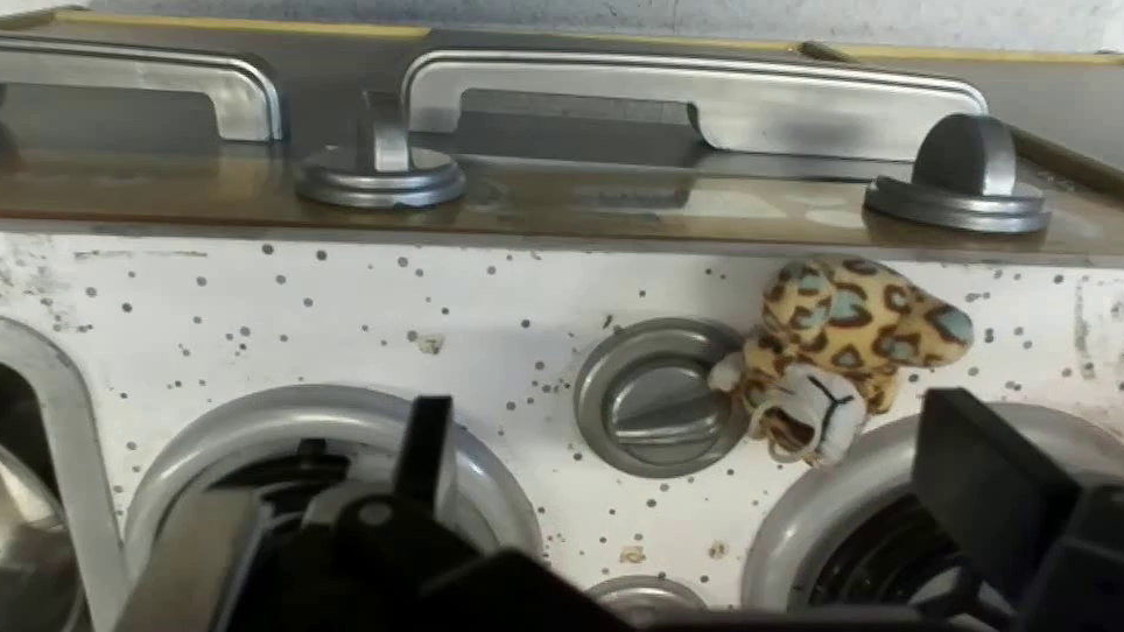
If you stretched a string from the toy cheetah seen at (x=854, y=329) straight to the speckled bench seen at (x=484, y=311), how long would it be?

0.099 meters.

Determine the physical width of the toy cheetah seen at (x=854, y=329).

0.054 meters.

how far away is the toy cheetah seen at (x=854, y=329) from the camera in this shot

0.214 meters.

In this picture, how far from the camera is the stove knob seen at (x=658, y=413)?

0.252 meters.

